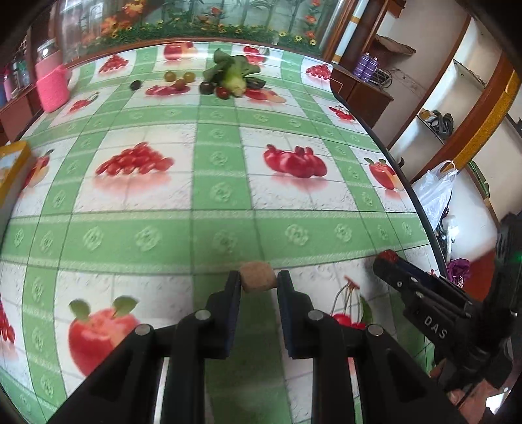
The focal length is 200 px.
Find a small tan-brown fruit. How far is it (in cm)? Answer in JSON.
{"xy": [257, 280], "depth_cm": 11.3}
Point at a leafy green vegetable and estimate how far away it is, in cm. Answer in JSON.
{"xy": [233, 77], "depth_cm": 28.1}
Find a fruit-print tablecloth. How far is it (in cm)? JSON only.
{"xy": [202, 196], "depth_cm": 18.3}
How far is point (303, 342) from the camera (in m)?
0.07
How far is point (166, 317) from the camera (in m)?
0.12
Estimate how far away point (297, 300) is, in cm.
8.9
